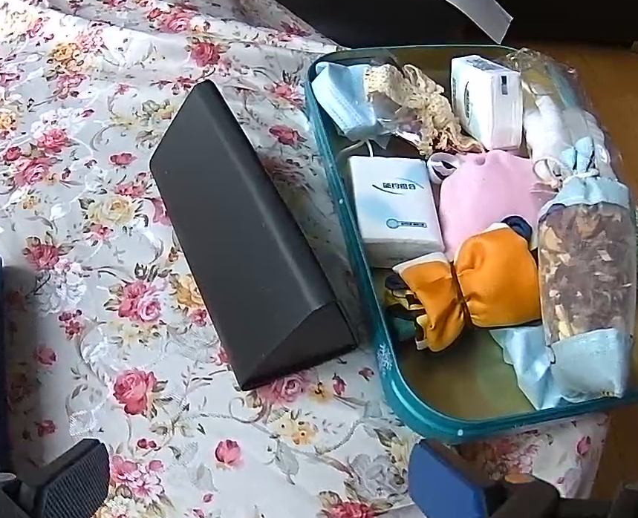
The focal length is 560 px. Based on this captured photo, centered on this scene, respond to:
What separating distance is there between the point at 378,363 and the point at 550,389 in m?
0.096

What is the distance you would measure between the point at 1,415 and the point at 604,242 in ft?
1.001

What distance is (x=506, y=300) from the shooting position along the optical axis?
0.854 feet

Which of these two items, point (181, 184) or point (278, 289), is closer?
point (278, 289)

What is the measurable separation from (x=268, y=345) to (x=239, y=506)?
74mm

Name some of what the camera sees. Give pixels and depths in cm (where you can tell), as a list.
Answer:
- orange fabric bow (468, 285): 26.7 cm
- teal tin tray (464, 418)
- pink pouch (486, 200): 30.0 cm
- black triangular case (256, 244): 24.9 cm

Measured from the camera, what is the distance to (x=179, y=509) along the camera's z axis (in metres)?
0.225

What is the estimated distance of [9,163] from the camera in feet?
1.130

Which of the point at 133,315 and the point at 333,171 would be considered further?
the point at 333,171

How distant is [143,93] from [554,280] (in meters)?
0.298

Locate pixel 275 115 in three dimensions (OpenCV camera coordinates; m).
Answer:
(-0.030, -0.103, 0.386)

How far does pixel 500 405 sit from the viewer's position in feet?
0.908

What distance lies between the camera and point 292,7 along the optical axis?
62.4 centimetres

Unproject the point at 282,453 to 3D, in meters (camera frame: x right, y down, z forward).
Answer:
(-0.016, 0.090, 0.244)

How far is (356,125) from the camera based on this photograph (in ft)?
1.157

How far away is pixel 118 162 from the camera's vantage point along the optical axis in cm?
34.4

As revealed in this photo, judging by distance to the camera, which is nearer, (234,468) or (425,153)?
(234,468)

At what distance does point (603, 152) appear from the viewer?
0.992ft
